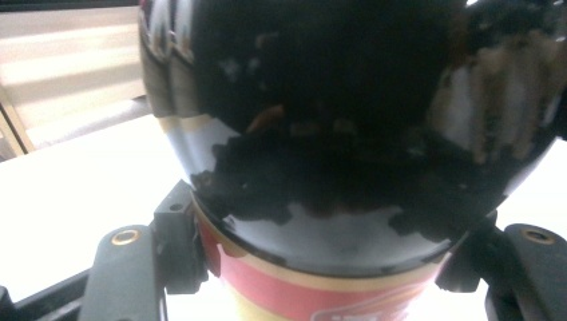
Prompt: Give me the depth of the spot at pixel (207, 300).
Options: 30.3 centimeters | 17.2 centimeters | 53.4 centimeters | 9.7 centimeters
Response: 17.2 centimeters

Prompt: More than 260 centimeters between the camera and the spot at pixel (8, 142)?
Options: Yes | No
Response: No

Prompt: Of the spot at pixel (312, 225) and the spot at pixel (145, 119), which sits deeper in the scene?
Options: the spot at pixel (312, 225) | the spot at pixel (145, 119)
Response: the spot at pixel (145, 119)

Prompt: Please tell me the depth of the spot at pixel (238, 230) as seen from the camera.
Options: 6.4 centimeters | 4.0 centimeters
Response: 6.4 centimeters

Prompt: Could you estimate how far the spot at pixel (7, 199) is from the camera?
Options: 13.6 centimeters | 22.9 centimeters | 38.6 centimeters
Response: 22.9 centimeters

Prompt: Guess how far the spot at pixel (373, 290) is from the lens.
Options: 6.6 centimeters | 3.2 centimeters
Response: 6.6 centimeters

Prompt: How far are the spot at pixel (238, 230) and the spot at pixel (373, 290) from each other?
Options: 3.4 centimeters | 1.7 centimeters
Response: 3.4 centimeters

